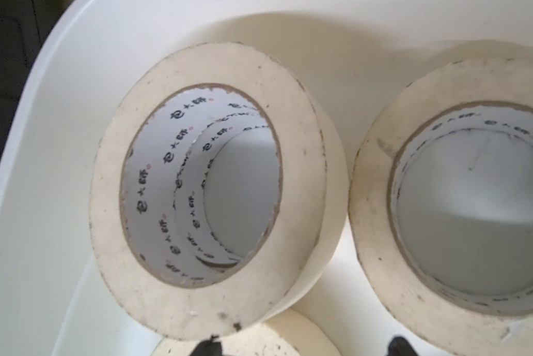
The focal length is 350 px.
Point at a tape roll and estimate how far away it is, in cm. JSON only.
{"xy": [214, 258], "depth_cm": 18.7}
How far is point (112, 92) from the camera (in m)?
0.191
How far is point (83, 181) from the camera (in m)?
0.191
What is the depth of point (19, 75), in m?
0.228
